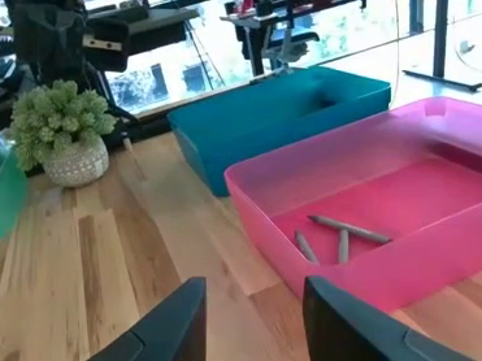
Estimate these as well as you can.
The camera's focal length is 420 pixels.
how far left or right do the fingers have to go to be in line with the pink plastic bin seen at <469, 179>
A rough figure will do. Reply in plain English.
The side-to-side move that centers the gripper on the pink plastic bin seen at <469, 179> is 24 centimeters right.
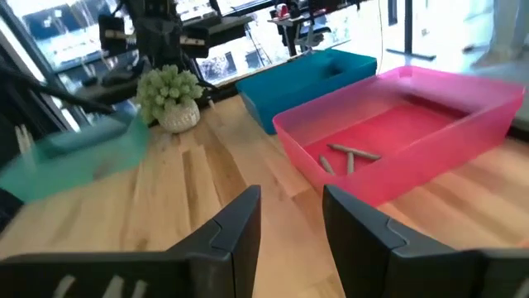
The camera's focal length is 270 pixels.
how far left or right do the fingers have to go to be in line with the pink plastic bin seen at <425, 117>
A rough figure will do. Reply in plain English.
The side-to-side move that centers the gripper on the pink plastic bin seen at <425, 117> is 23 centimeters right.
